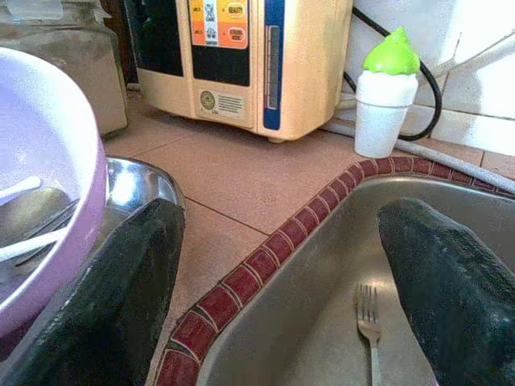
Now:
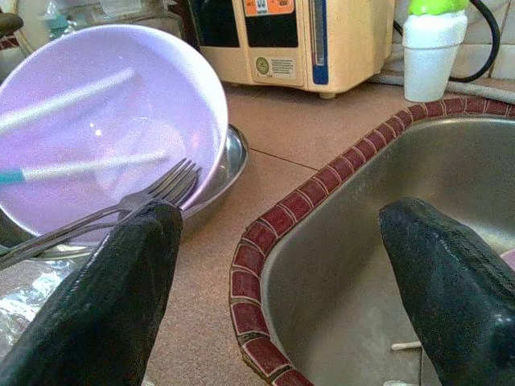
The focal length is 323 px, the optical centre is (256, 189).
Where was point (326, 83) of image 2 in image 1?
[277, 128]
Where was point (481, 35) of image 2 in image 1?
[423, 97]
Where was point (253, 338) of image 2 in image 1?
out of view
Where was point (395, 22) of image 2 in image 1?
[345, 72]
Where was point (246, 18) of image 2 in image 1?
[193, 46]
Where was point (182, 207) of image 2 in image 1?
hidden
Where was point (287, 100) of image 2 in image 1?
[232, 139]
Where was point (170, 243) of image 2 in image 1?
on the gripper
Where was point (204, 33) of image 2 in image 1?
[143, 55]
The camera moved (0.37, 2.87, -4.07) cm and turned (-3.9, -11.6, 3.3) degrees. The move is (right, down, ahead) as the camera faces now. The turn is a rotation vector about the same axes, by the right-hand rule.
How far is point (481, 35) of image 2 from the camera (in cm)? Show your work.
Same point in image 1: (423, 97)
Lens distortion: small
With the camera's turn undone = (423, 97) rotated by (3.9, 11.6, -3.3) degrees = (515, 44)
Disparity in x = 515 - 481 = 34 px
Pixels from centre = 515 - 256 = 259 px
Depth = (focal length * move right - pixels from centre * move ahead) / disparity = (323 * 0.37 - 259 * (-4.07)) / 34 = (119.51 - (-1054.13)) / 34 = 1173.64 / 34 = 34.5 cm
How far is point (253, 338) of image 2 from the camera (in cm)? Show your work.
Same point in image 1: out of view, so can't triangulate
Depth ≈ 14.0 cm
